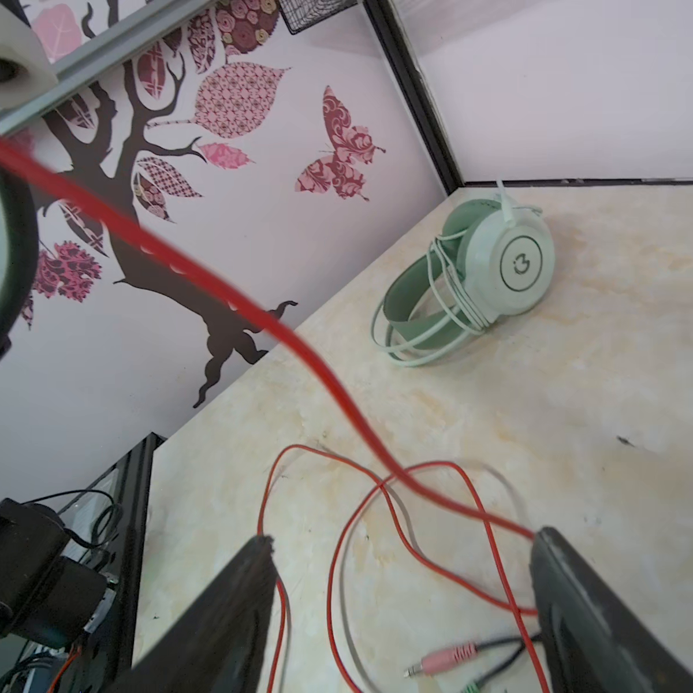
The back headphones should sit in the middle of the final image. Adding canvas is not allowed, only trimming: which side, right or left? Left.
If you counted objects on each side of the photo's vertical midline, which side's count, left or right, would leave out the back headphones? Left.
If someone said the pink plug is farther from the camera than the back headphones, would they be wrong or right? Wrong.
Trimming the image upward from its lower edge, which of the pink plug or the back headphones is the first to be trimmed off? The pink plug.
